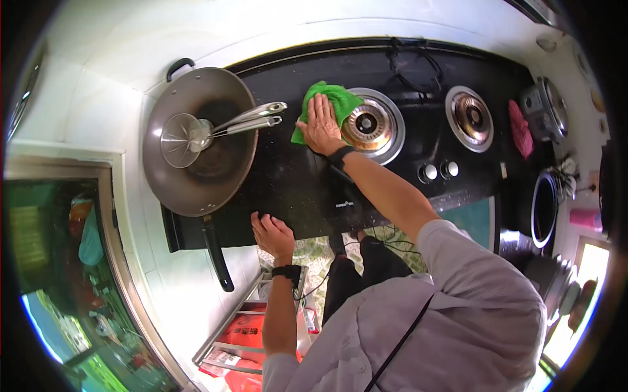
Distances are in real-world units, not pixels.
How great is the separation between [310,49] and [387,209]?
528 millimetres

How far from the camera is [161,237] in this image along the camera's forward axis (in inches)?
20.64

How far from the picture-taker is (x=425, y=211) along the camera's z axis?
11.60 inches

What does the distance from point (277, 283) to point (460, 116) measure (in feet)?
2.367

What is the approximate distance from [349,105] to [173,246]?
71.6cm

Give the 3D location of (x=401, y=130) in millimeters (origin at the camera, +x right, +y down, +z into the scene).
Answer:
(255, -170, 501)

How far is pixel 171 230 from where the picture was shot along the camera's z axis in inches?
22.27

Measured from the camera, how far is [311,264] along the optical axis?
4.378 ft

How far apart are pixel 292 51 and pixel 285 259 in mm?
620

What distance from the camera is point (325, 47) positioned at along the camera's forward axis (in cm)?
51.3

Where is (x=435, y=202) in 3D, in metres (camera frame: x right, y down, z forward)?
(0.375, 0.034, 0.511)

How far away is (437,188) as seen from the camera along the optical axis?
50.4cm

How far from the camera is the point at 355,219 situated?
532mm

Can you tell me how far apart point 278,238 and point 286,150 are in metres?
0.240

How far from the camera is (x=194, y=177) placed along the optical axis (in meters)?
0.489

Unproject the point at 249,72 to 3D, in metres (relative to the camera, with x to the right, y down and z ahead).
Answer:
(-0.197, -0.387, 0.549)

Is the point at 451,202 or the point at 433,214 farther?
the point at 451,202

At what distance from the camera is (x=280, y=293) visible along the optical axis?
16.75 inches

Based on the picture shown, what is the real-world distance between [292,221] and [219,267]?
0.781 feet
